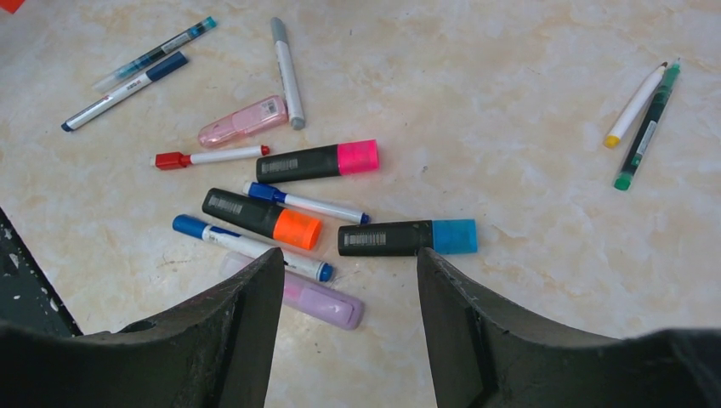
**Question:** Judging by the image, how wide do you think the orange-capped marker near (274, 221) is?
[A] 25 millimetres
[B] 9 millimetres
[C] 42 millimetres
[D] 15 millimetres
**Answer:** [A] 25 millimetres

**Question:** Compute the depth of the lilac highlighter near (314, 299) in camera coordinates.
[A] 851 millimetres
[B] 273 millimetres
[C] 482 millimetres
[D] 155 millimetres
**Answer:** [B] 273 millimetres

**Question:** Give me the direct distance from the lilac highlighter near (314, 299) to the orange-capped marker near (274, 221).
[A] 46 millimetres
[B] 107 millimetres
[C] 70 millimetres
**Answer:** [C] 70 millimetres

